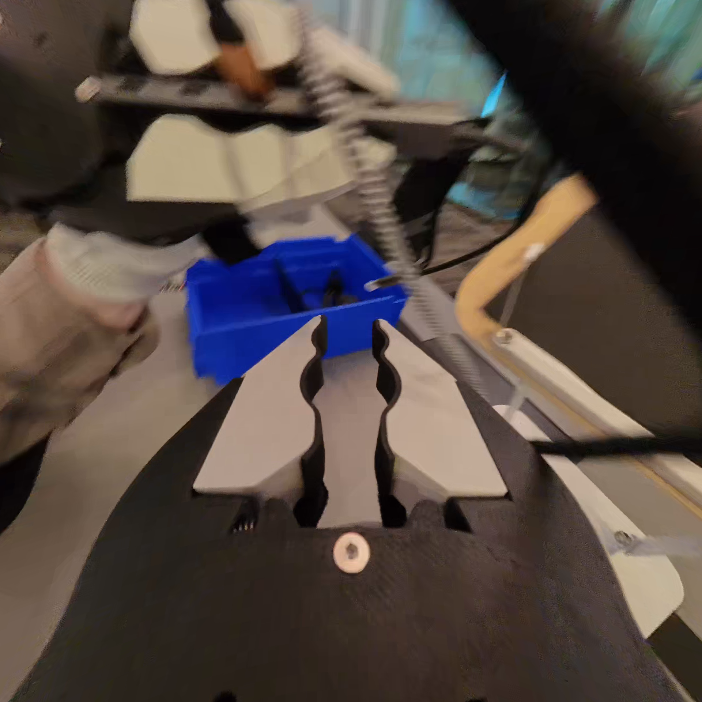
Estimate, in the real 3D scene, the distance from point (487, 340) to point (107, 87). It comes to 26.5 cm.
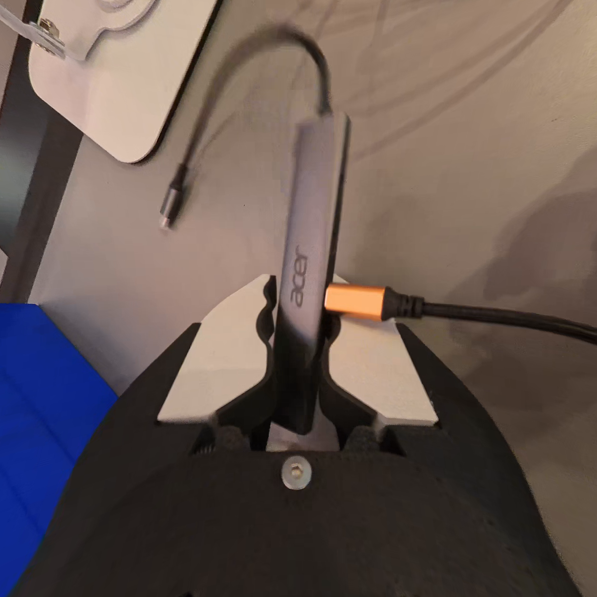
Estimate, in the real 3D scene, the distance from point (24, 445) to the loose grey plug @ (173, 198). It comes to 17.0 cm.
